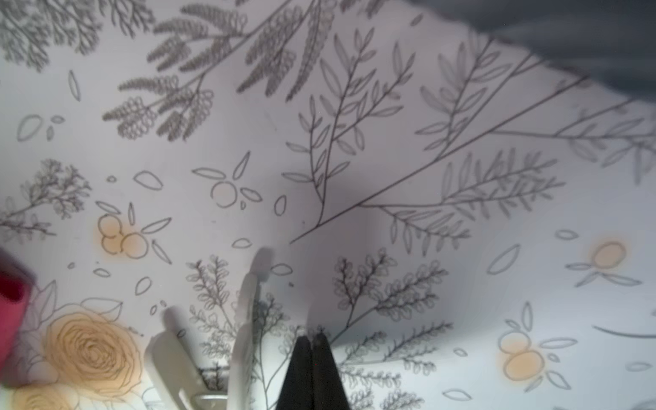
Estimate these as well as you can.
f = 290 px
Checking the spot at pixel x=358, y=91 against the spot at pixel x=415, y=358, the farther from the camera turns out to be the spot at pixel x=415, y=358.
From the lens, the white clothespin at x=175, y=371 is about 10.1 centimetres away.
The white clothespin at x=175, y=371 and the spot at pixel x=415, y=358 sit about 8.5 centimetres from each other.
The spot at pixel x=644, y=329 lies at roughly 9.9 centimetres from the camera.
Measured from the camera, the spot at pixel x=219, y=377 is 11.0 centimetres away.
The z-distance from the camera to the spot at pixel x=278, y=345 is 10.4 centimetres.
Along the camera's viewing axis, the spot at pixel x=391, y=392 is 11.0 centimetres out.
